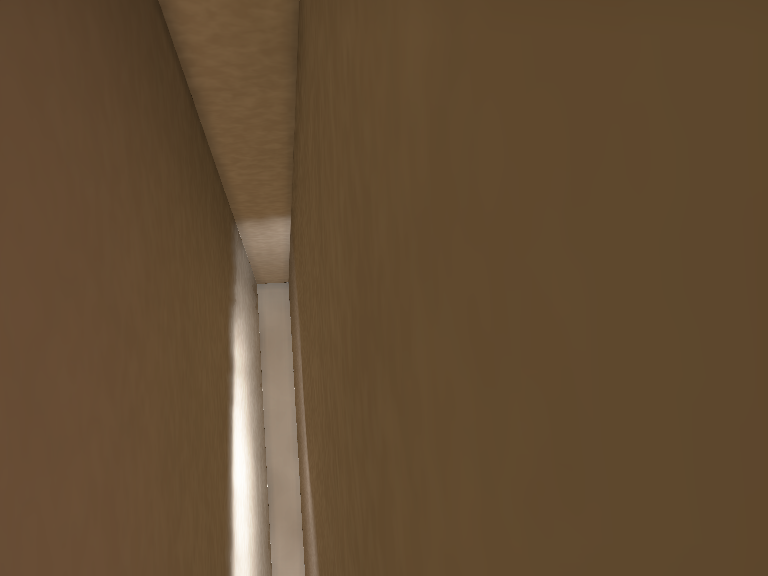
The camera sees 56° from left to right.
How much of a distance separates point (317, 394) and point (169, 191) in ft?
1.661

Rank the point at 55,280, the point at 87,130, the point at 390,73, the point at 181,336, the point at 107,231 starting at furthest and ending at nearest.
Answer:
the point at 181,336, the point at 107,231, the point at 87,130, the point at 55,280, the point at 390,73

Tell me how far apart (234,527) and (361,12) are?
209.8cm

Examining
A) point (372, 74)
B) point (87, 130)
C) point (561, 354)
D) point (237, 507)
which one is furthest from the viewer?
point (237, 507)

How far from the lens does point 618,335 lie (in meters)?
0.137

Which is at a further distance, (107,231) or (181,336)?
(181,336)

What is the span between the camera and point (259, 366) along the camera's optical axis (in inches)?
209.07

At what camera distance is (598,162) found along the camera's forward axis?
141 mm

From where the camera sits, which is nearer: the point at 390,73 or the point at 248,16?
the point at 390,73

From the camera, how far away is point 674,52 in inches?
4.44

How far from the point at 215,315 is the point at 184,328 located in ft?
2.180

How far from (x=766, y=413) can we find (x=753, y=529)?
1.7cm

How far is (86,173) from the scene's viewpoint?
72.9cm

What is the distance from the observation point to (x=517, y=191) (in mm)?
189

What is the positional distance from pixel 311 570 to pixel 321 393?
6.698ft

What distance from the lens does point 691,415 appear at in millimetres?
114

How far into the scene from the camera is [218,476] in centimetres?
188.1

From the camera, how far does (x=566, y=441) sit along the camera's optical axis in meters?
0.165

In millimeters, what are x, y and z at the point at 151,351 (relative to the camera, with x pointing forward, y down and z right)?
(1032, 91, -331)

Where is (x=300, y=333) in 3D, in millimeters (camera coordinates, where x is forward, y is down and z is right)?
(2697, 170, -311)

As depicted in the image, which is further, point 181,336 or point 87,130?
point 181,336

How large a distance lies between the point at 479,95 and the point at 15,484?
0.440 m

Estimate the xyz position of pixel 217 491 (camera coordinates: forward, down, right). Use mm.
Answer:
(1835, 516, -422)
